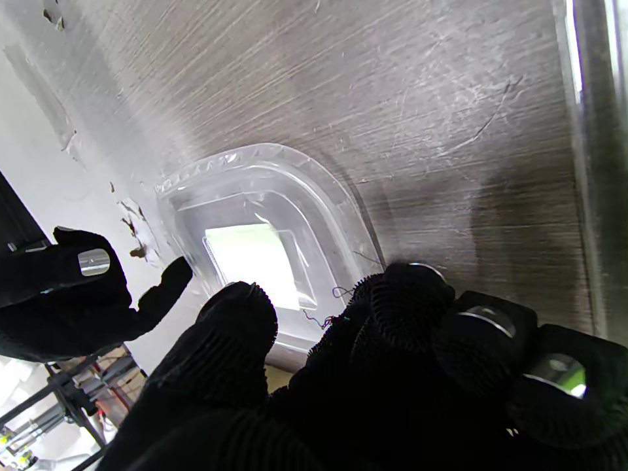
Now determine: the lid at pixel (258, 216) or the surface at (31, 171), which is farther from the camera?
It would be the surface at (31, 171).
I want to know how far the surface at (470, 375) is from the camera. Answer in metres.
Close to 0.080m.
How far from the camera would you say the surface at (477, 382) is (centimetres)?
Its depth is about 8.0cm.
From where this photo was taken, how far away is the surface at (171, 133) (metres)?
I'd estimate 0.208m.
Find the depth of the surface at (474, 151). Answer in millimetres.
I'd estimate 97mm.
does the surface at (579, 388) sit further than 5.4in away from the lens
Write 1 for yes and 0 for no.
0
